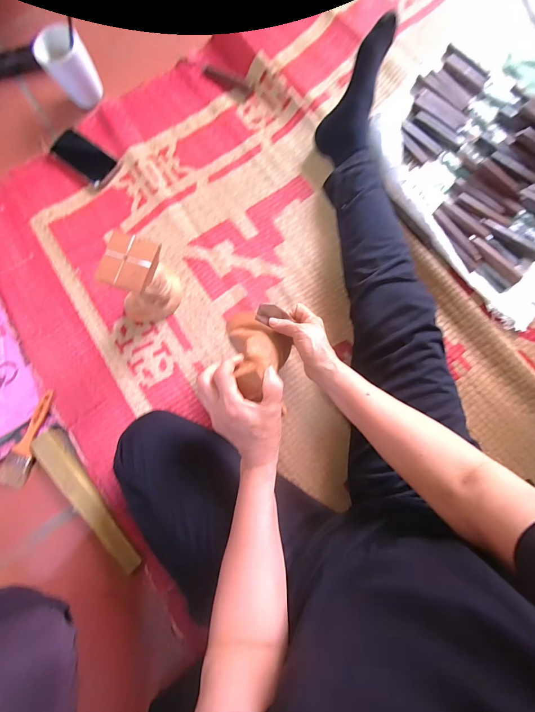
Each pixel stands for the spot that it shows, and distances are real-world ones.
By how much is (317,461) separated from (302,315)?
25.5 centimetres

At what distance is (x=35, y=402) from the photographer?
1.888 ft

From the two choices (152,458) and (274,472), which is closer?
(274,472)

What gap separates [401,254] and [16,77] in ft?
2.933

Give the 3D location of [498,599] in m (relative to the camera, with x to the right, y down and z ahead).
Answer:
(0.140, 0.148, 0.191)

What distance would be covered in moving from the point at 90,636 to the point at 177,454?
1.212 ft

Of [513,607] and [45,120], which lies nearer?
[513,607]

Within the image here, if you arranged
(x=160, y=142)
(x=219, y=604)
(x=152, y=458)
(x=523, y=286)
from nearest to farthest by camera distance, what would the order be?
(x=219, y=604) → (x=152, y=458) → (x=523, y=286) → (x=160, y=142)

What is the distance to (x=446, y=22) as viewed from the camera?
641 millimetres

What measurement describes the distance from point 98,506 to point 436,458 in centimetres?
52.8

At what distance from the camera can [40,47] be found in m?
0.581

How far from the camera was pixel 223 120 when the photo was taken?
645 millimetres

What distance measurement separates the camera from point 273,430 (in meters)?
0.372

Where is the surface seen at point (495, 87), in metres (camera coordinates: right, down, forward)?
(0.440, -0.519, 0.608)

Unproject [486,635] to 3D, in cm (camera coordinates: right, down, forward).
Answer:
(12.2, 15.7, 17.6)

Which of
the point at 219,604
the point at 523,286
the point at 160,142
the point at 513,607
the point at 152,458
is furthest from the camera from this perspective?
the point at 160,142

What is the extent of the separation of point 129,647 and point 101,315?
0.560m

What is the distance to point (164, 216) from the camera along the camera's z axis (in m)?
0.628

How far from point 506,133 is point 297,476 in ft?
2.417

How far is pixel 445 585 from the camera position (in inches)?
8.77

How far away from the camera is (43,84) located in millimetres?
690

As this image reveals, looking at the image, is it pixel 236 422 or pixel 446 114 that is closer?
pixel 236 422

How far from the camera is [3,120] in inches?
26.38
